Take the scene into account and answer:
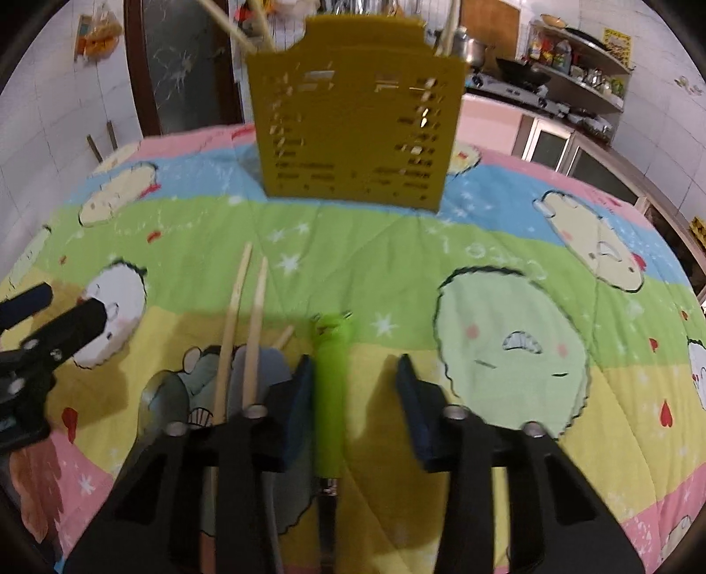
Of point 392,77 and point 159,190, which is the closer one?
point 392,77

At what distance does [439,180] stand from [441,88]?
0.245 ft

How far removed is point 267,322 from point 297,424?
0.243ft

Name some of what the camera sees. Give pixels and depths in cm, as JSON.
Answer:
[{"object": "metal spoon", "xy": [166, 406], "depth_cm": 10.7}, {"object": "green frog-handled utensil", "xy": [331, 388], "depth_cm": 11.3}]

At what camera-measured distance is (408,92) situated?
0.469ft

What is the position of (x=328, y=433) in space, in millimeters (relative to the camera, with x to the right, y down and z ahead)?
(-11, 61, 104)

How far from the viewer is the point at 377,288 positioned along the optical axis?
156mm

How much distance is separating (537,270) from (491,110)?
115.2cm

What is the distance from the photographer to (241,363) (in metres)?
0.120

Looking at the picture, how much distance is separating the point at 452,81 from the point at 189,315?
0.224 meters

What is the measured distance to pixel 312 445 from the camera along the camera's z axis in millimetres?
103

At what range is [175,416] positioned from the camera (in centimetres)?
10.4

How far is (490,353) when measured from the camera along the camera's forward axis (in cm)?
13.0

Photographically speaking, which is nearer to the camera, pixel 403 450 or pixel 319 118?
pixel 403 450

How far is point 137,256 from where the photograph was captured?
0.568 ft

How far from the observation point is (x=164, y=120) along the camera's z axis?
1061mm

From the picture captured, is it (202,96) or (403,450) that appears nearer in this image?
(403,450)

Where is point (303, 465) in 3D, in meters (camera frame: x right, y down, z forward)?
(-0.022, 0.075, 0.097)
